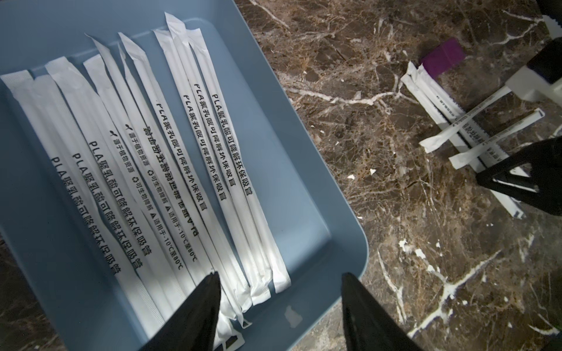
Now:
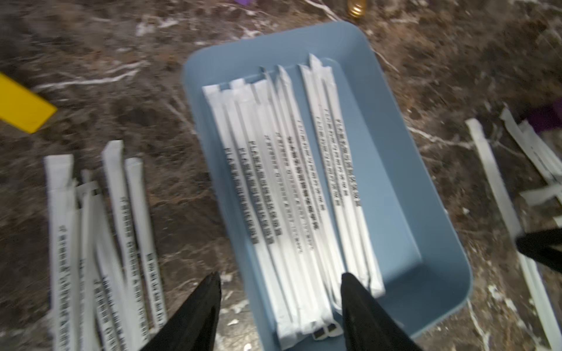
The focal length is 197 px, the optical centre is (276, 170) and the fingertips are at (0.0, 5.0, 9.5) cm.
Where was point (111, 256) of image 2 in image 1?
out of view
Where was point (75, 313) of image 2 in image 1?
out of view
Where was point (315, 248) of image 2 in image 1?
[199, 258]
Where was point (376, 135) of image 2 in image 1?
[263, 106]
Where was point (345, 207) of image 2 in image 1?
[234, 199]
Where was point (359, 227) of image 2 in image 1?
[253, 218]
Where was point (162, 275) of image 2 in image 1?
out of view
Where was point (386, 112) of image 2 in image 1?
[265, 80]
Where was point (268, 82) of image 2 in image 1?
[106, 58]
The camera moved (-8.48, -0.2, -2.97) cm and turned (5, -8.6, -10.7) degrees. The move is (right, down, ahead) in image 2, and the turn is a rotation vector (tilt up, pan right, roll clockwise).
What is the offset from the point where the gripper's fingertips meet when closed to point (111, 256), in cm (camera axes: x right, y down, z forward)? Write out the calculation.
Same point in image 1: out of view, so can't triangulate
Depth by eye ≈ 16.9 cm
Right of the camera ≈ -14.1 cm
Down from the camera ≈ 7.0 cm
Offset = (right, down, depth) - fingertips = (-14.1, 7.0, 16.9) - (0.0, 5.0, 9.5) = (-14.1, 2.0, 7.4) cm
Between the fingers? no
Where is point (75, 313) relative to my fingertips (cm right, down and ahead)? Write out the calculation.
Same point in image 1: out of view, so can't triangulate
Depth by eye ≈ 15.1 cm
Right of the camera ≈ -15.4 cm
Down from the camera ≈ 10.3 cm
Offset = (right, down, depth) - fingertips = (-15.4, 10.3, 15.1) - (0.0, 5.0, 9.5) = (-15.4, 5.3, 5.6) cm
Between the fingers? no
